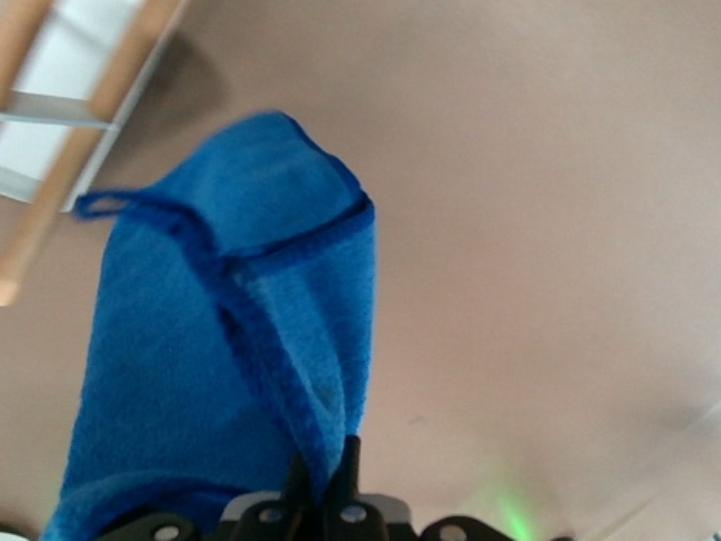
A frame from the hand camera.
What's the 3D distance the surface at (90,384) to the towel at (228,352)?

4.3 centimeters

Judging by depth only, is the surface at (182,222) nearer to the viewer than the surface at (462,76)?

yes

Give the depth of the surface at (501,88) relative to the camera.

43.5 centimeters

